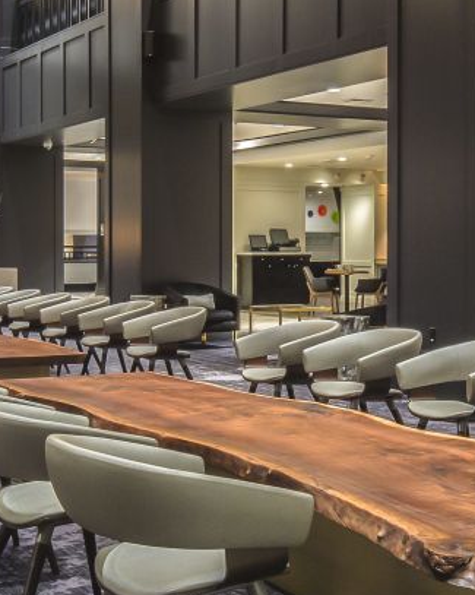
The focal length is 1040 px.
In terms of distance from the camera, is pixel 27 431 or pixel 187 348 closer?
pixel 27 431

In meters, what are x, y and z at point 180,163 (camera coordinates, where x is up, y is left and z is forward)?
(1.55, 0.66, 11.79)

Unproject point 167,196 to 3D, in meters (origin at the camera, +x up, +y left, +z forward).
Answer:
(1.16, 0.80, 11.74)

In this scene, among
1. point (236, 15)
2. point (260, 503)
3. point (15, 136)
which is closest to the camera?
point (260, 503)

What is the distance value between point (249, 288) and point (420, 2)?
11.0 meters

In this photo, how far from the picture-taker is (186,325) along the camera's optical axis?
7201mm

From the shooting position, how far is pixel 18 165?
1550cm

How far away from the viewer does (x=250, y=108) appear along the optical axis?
12558 mm

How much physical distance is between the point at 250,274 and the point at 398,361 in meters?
12.3

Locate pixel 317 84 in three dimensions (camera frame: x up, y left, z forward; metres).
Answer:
(2.08, -0.78, 10.05)

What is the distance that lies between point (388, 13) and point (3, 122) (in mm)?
8953

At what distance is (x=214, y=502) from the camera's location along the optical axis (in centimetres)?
223

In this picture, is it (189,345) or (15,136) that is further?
(15,136)

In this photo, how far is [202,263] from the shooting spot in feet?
40.0

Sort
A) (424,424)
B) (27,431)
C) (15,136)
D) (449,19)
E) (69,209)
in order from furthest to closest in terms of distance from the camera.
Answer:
(69,209), (15,136), (449,19), (424,424), (27,431)

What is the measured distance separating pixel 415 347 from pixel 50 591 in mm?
2936

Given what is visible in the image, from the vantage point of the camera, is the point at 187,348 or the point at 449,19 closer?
the point at 449,19

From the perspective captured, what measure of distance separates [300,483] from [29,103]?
12403 millimetres

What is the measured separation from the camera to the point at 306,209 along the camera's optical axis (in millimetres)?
23024

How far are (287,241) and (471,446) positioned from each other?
58.4ft

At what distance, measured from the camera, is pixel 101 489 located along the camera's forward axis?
225cm

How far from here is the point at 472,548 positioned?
2.25 m

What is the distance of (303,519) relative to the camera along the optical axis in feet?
7.80
